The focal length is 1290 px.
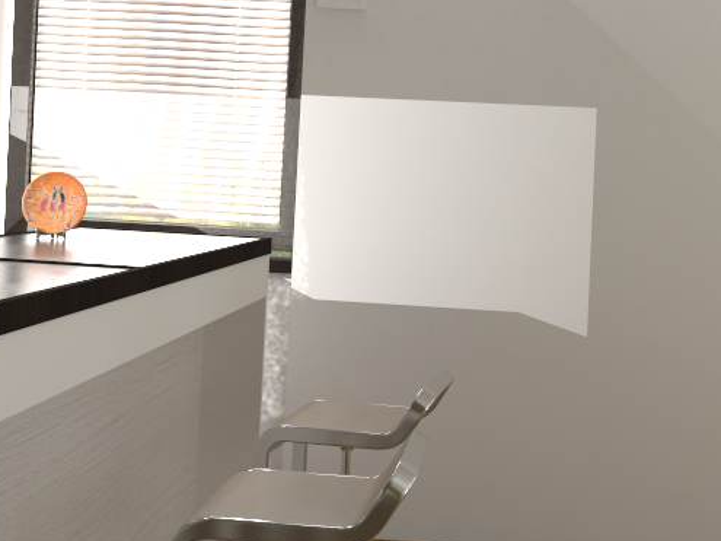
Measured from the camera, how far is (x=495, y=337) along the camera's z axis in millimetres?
4779

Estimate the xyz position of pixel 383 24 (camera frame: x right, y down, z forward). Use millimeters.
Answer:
(87, -911, 4749)

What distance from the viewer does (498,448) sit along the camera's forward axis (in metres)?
4.81

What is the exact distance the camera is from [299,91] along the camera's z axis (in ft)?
16.6

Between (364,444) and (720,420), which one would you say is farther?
(720,420)

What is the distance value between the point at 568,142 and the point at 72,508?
2.37m

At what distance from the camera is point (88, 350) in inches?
99.6

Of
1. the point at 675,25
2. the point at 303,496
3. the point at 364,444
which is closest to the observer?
the point at 303,496

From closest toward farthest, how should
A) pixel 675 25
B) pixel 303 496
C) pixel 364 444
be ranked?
pixel 303 496 → pixel 364 444 → pixel 675 25

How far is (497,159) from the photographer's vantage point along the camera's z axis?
474cm

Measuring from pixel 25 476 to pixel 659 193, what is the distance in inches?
106

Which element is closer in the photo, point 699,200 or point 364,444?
point 364,444

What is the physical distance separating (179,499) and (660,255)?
191 centimetres

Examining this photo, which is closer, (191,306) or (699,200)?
(191,306)

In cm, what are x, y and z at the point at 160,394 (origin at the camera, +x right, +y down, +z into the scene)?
(-59, 36, 387)

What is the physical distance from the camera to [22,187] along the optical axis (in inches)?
206

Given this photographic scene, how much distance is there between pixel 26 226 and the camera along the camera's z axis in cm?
524

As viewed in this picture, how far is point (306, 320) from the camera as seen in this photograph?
4.86 metres

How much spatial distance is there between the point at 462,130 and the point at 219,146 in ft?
3.38

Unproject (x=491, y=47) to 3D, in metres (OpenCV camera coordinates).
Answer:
(0.48, -0.82, 4.71)

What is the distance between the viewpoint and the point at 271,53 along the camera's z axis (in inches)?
201

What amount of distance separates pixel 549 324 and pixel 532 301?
0.35ft

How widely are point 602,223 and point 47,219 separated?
2036 millimetres
